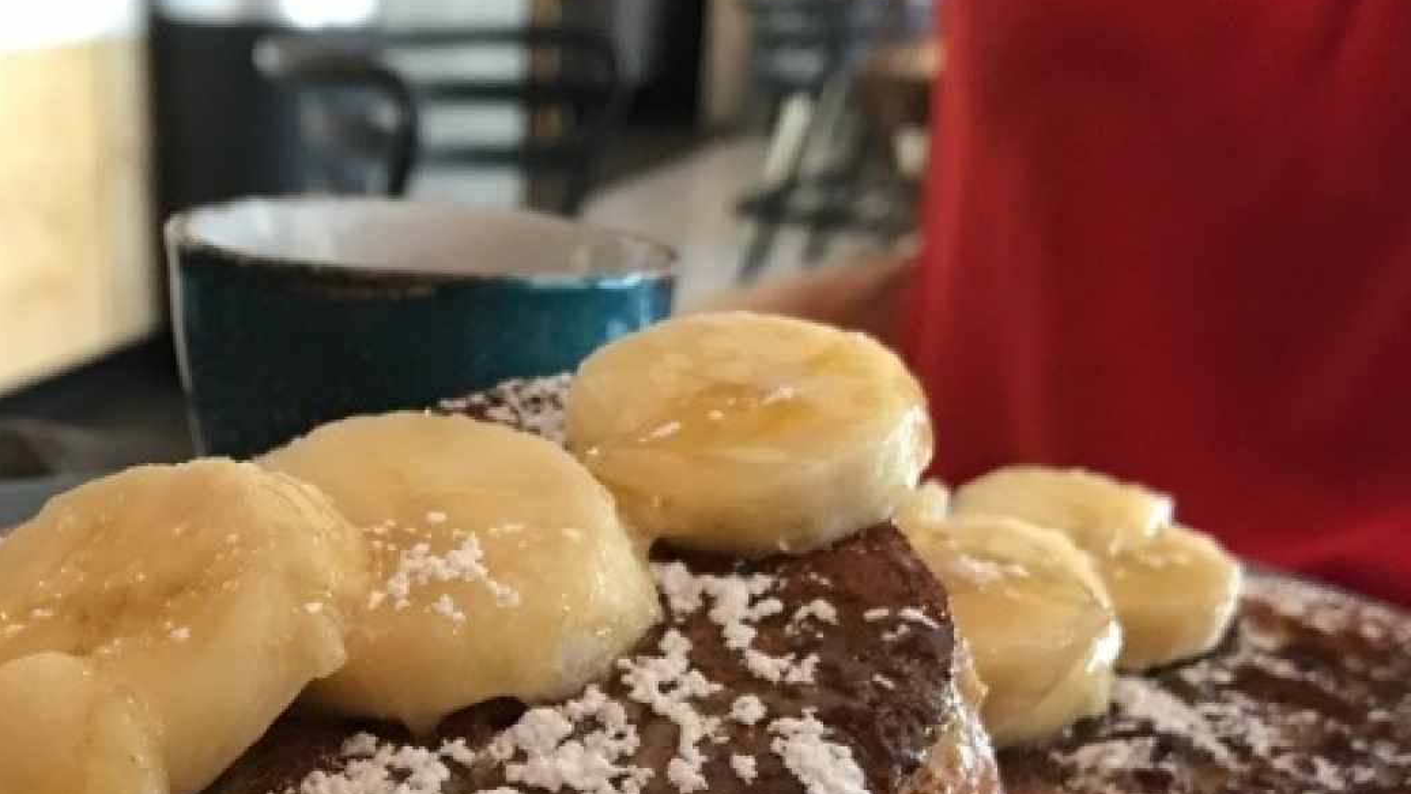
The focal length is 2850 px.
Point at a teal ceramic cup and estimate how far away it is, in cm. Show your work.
Pixel: (385, 307)
Edges: (177, 331), (671, 275)
Apparent span = √((671 − 177)² + (331 − 275)²) = 497 px
Real span ≈ 9.2 cm
Distance from the camera = focal length × real span / apparent span = 2850 × 9.2 / 497 = 52.8 cm
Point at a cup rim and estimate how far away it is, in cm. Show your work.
Pixel: (419, 274)
Edges: (165, 228), (676, 259)
Apparent span = √((676 − 165)² + (259 − 228)²) = 512 px
Real span ≈ 9.7 cm
Distance from the camera = focal length × real span / apparent span = 2850 × 9.7 / 512 = 54.0 cm
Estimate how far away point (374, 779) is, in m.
0.396
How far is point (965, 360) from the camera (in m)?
0.723
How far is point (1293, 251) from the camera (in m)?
0.658
